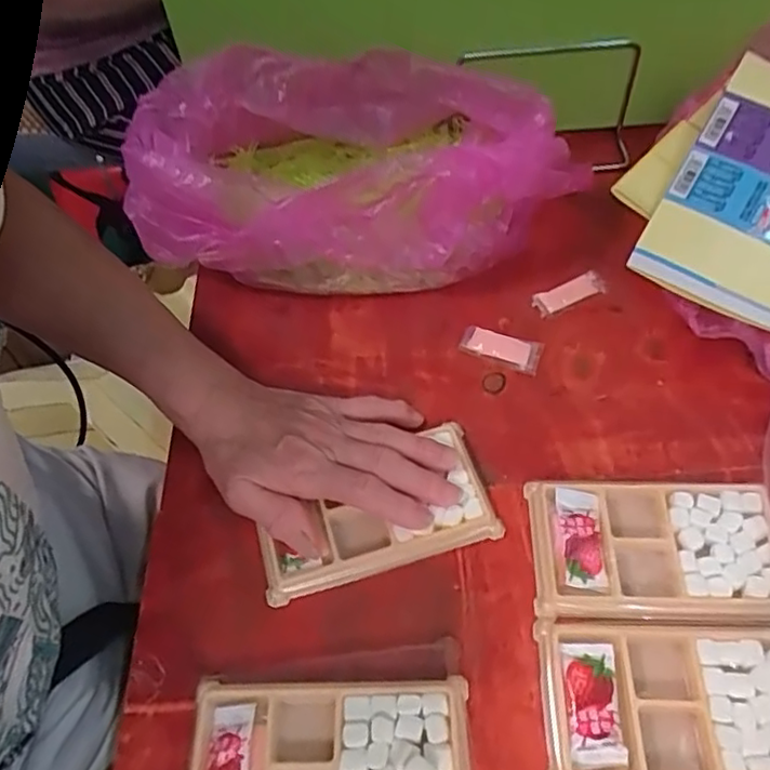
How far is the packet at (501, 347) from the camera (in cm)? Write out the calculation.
Endpoints: (462, 337), (539, 360)
Actual size ≈ 5.6 cm
Apparent size = √((539 − 462)² + (360 − 337)²) = 80 px
Focal length ≈ 660 px
Depth = focal length × actual size / apparent size = 660 × 5.6 / 80 = 46.2 cm
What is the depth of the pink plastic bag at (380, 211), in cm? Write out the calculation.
Endpoints: (123, 166), (591, 175)
Actual size ≈ 36.3 cm
Apparent size = √((591 − 123)² + (175 − 166)²) = 468 px
Depth = focal length × actual size / apparent size = 660 × 36.3 / 468 = 51.2 cm
